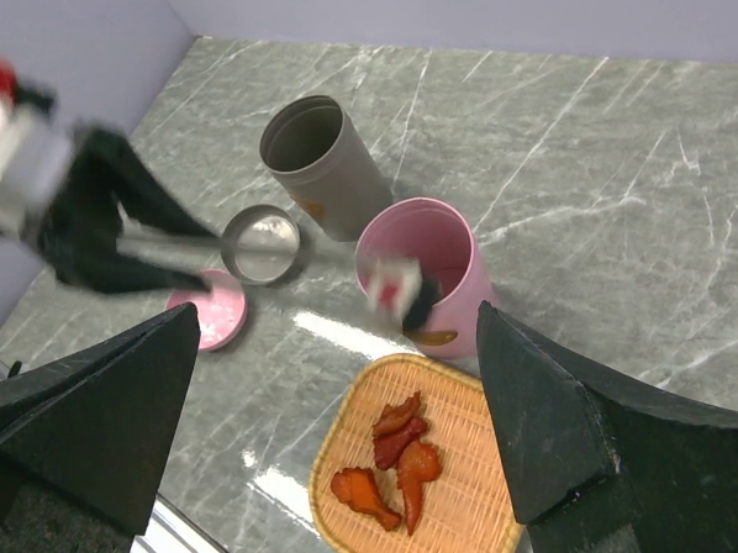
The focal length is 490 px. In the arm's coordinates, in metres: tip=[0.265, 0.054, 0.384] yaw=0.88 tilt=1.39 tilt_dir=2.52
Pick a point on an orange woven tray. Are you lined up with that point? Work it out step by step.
Orange woven tray: pixel (468, 512)
Spot straight below the gripper: (500, 451)
Gap right in the picture ≈ -0.034 m
Gap up in the picture ≈ -0.051 m
Picture right, in the arm's axes = (cos(yaw), sin(yaw)) = (cos(0.88), sin(0.88)) = (0.637, 0.771)
Picture up, in the arm's axes = (-sin(yaw), cos(yaw)) = (-0.771, 0.637)
Move = gap right × picture right + gap up × picture up = -0.034 × (0.637, 0.771) + (-0.051) × (-0.771, 0.637) = (0.018, -0.059) m
New position = tip + move = (0.265, 0.054) + (0.018, -0.059) = (0.283, -0.005) m
Distance to move = √(0.018² + (-0.059)²) = 0.062 m
Lined up (within 0.02 m)? 0.062 ≥ 0.02, so no
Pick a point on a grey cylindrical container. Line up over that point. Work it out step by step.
Grey cylindrical container: pixel (325, 188)
Spot straight below the gripper: (500, 451)
Gap right in the picture ≈ -0.134 m
Gap up in the picture ≈ 0.259 m
Picture right, in the arm's axes = (cos(yaw), sin(yaw)) = (cos(0.88), sin(0.88)) = (0.637, 0.771)
Picture up, in the arm's axes = (-sin(yaw), cos(yaw)) = (-0.771, 0.637)
Move = gap right × picture right + gap up × picture up = -0.134 × (0.637, 0.771) + 0.259 × (-0.771, 0.637) = (-0.285, 0.062) m
New position = tip + move = (0.265, 0.054) + (-0.285, 0.062) = (-0.020, 0.116) m
Distance to move = √((-0.285)² + 0.062²) = 0.292 m
Lined up already (within 0.02 m)? 0.292 ≥ 0.02, so no
